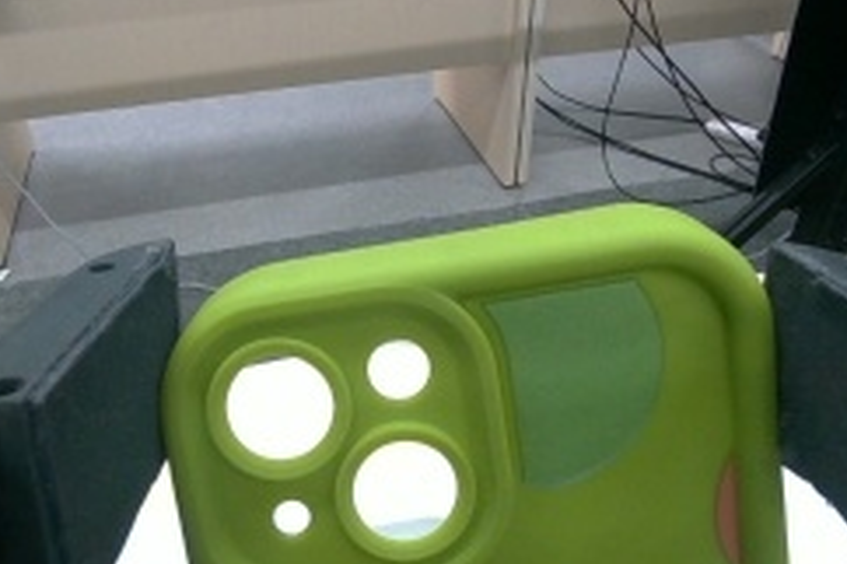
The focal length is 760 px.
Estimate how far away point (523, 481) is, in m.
0.091
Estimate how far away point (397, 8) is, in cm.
156.3
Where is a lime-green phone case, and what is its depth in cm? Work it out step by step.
Pixel: (579, 397)
Edge pixels: (166, 429), (775, 429)
Span in pixels = 775 − 166 = 609 px
Actual span ≈ 7.2 cm
Distance from the camera = focal length × actual span / span in pixels = 760 × 7.2 / 609 = 9.0 cm
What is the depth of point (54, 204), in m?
1.816
